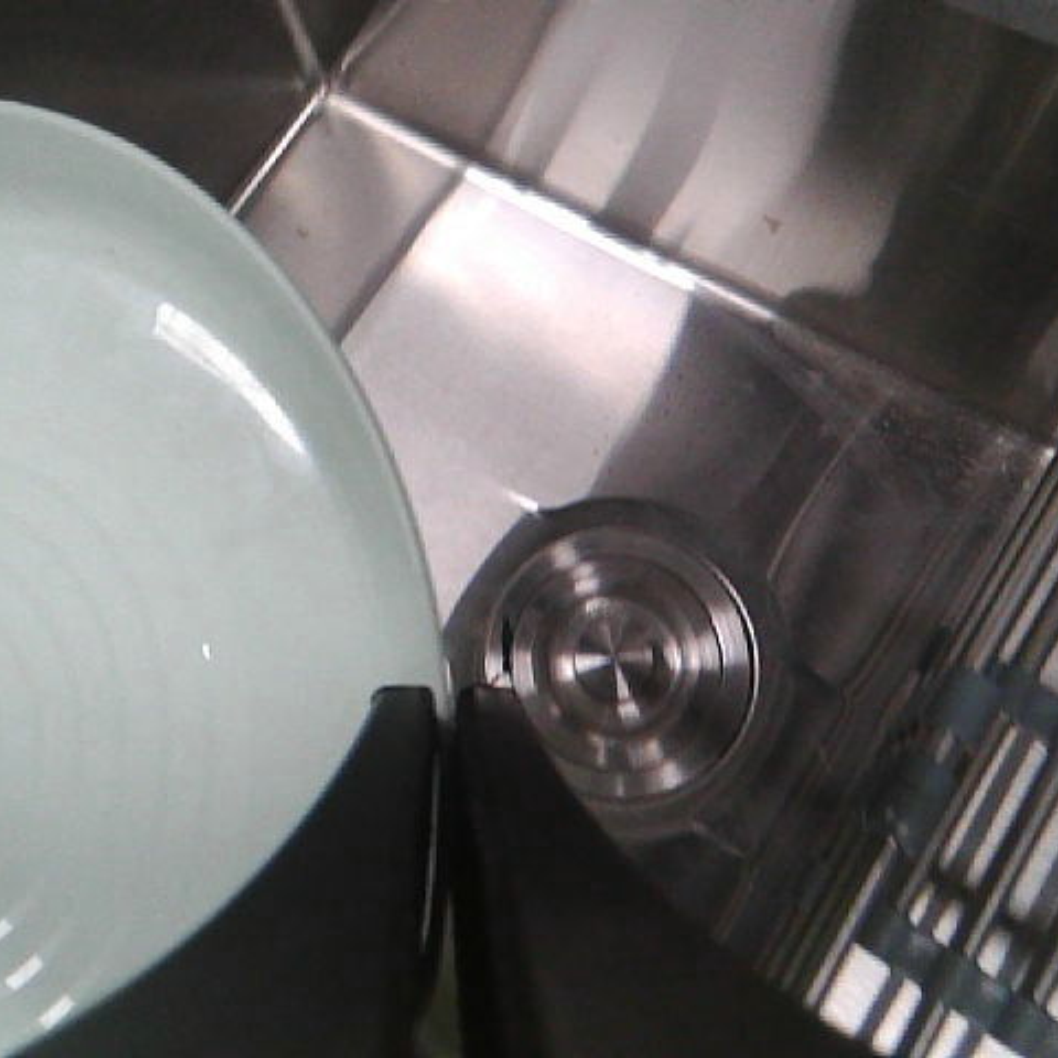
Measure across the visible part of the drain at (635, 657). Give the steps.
Real size ≈ 12.0 cm
Edges: (506, 541), (737, 749)
Apparent size = √((737 − 506)² + (749 − 541)²) = 311 px
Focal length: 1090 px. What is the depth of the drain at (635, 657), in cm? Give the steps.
Distance from the camera = focal length × real size ÷ apparent size = 1090 × 12.0 ÷ 311 = 42.1 cm
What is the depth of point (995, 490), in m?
0.408
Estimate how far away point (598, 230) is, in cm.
49.4
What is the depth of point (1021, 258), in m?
0.383
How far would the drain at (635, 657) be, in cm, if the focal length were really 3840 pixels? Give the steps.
Distance from the camera = focal length × real size ÷ apparent size = 3840 × 12.0 ÷ 311 = 148.2 cm
